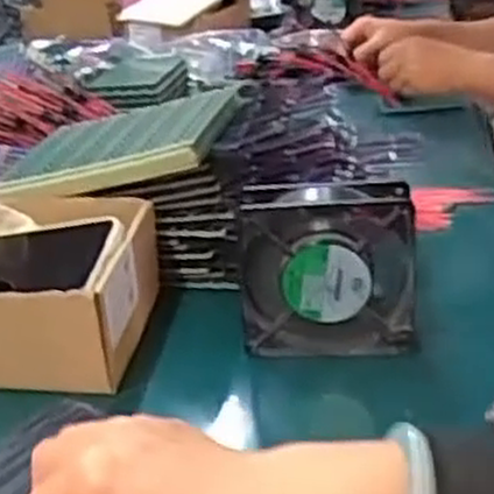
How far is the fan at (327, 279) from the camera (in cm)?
65.6
